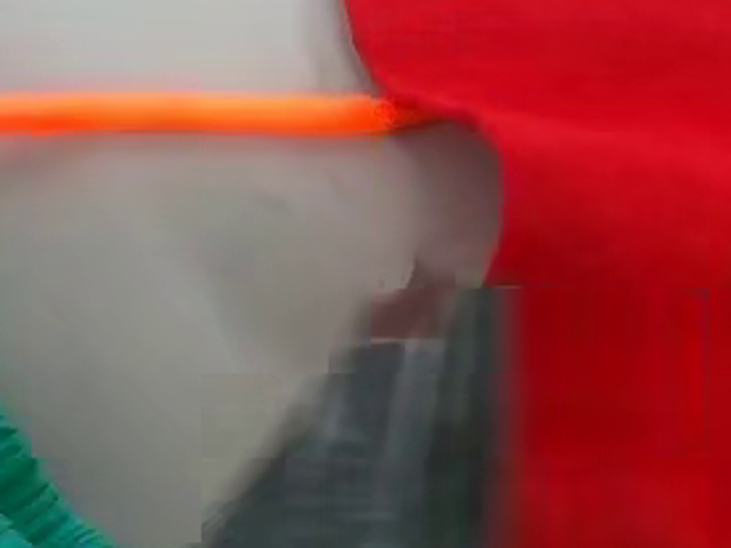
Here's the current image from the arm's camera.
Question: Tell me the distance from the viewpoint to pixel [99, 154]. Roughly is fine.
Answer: It's 14 centimetres away.

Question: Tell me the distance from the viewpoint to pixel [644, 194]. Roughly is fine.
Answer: It's 13 centimetres away.

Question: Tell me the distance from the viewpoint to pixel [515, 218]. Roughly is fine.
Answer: It's 13 centimetres away.

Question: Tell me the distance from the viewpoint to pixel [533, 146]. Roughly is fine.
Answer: It's 13 centimetres away.

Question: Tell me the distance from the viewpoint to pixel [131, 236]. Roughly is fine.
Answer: It's 14 centimetres away.

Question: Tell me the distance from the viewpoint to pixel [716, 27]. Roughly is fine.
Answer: It's 16 centimetres away.

